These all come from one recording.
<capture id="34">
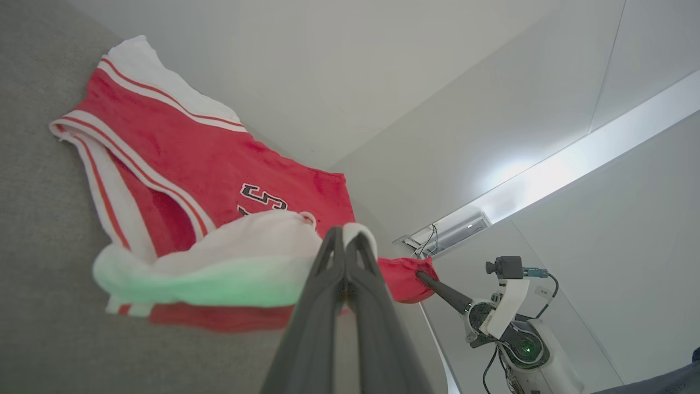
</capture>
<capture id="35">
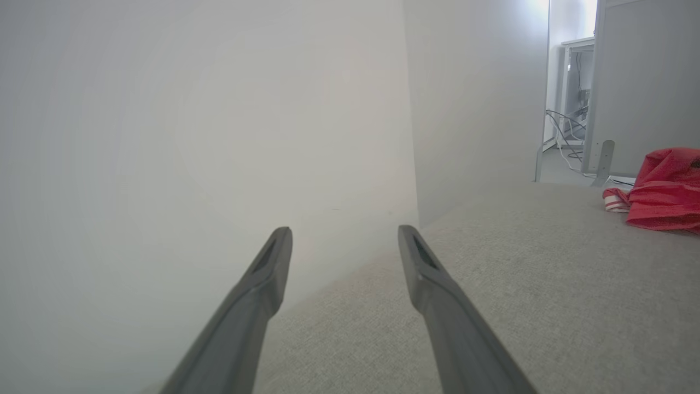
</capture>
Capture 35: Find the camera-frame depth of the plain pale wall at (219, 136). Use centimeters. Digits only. 38.0
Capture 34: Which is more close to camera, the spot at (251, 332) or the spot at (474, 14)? spot at (251, 332)
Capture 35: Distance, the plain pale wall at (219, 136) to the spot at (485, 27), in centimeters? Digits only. 83.3
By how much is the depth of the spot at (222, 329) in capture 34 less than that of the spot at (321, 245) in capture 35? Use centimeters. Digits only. 33.1
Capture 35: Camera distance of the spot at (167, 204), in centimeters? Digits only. 35.7
